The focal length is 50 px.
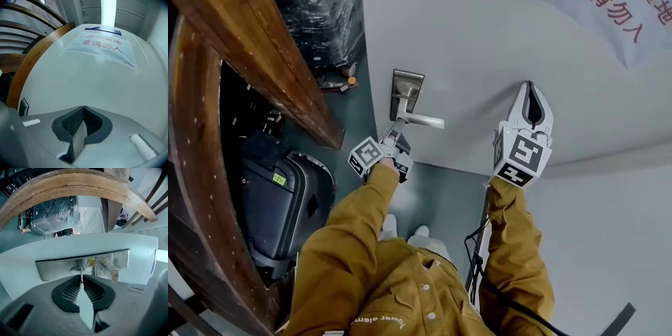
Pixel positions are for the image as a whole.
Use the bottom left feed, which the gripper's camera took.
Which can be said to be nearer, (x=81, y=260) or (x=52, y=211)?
(x=81, y=260)

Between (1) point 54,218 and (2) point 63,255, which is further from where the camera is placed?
(1) point 54,218

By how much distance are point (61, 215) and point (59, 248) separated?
745mm

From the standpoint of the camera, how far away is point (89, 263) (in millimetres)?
121

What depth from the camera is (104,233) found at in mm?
122

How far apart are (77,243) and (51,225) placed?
880 mm

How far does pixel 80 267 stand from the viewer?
0.12 m

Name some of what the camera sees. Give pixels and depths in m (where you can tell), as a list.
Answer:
- lever handle [109,268]: 0.111 m
- thin metal key [81,276]
- silver lock plate [55,266]: 0.107 m

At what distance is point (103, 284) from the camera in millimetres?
70

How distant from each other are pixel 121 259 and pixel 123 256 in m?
0.01

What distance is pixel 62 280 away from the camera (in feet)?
0.26

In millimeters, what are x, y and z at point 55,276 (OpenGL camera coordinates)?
(-72, -64, -112)

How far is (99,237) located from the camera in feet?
0.40

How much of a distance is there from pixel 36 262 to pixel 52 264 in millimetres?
49

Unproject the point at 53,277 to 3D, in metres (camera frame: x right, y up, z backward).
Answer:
(-0.080, -0.069, -0.112)

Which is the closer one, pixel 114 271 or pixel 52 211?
pixel 114 271

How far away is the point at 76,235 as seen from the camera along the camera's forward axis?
0.11 m

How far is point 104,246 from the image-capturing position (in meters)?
0.13
